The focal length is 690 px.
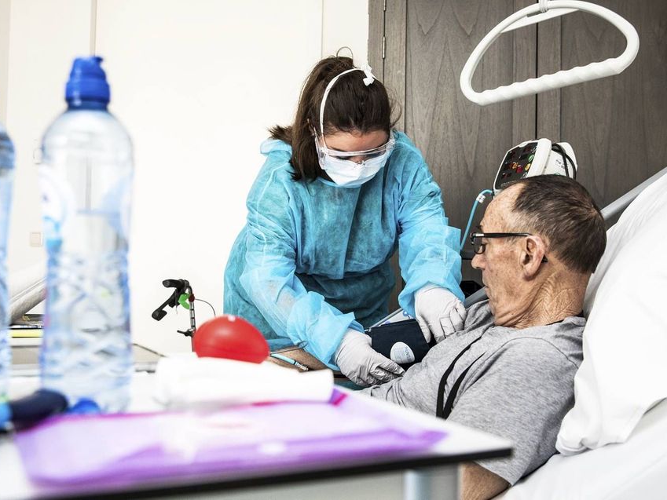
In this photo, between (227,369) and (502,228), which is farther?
(502,228)

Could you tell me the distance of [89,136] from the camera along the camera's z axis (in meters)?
0.63

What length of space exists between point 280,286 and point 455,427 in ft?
4.18

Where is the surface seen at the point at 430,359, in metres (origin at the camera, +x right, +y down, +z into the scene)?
(0.22, 0.25, 1.55)

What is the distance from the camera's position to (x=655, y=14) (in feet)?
9.23

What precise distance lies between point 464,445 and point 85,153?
1.37 feet

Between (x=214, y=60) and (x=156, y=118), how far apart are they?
452 millimetres

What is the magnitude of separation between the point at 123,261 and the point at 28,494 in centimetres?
27

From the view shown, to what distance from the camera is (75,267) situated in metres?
0.60

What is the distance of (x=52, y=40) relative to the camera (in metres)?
3.70

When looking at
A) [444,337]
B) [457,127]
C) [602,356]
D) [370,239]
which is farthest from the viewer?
[457,127]

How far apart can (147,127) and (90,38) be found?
0.56 metres

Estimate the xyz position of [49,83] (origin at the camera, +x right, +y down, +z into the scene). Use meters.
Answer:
(-1.54, -0.91, 3.72)

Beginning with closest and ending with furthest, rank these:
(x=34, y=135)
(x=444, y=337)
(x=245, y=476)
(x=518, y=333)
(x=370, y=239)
(x=245, y=476) < (x=518, y=333) < (x=444, y=337) < (x=370, y=239) < (x=34, y=135)

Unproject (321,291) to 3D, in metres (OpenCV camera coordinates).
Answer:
(-0.04, 0.12, 2.06)

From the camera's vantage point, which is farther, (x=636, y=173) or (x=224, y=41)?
(x=224, y=41)

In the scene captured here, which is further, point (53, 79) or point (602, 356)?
point (53, 79)

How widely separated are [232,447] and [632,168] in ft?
9.02

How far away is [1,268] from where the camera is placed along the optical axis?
0.59 m

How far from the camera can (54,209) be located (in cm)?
57

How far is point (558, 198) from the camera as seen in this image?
142 centimetres

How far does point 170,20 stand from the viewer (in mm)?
3770

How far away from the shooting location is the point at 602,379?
1.09m
